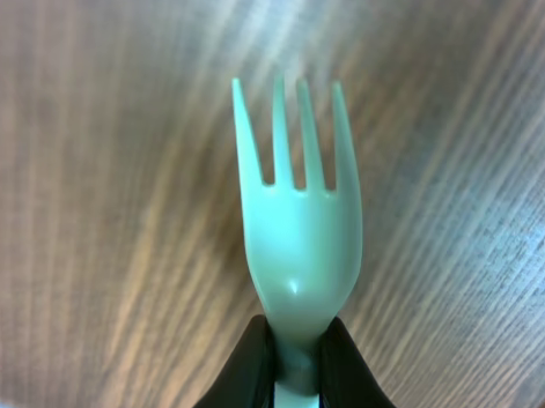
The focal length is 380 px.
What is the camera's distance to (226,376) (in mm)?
65

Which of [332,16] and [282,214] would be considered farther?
[332,16]

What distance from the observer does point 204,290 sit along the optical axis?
0.501 feet

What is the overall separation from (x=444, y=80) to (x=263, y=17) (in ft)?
0.189

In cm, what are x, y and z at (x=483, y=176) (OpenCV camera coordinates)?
(6.8, -0.9, 11.7)

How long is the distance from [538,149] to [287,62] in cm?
8.3

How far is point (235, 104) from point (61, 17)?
0.062 metres

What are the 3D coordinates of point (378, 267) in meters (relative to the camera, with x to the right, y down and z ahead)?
(0.039, 0.023, 0.135)

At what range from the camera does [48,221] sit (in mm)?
154

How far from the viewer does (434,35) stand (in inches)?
4.14

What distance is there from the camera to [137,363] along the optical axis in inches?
6.87

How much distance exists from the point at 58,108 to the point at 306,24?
0.297 feet

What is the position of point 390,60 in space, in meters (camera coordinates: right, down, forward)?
(0.035, -0.043, 0.110)

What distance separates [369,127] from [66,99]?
104 mm

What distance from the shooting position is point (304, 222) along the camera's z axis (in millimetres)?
84

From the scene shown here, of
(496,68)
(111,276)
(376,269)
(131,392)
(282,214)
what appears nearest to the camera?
(282,214)

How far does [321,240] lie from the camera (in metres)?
0.084

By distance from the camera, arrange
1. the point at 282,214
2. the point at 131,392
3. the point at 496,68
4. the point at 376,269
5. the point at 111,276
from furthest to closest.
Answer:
the point at 131,392, the point at 111,276, the point at 376,269, the point at 496,68, the point at 282,214

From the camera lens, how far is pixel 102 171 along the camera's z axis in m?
0.141

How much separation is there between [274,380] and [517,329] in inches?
4.20

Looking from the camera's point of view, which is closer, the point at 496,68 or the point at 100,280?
the point at 496,68

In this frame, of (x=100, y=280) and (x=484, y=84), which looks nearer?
(x=484, y=84)

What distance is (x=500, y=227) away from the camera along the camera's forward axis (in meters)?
0.122
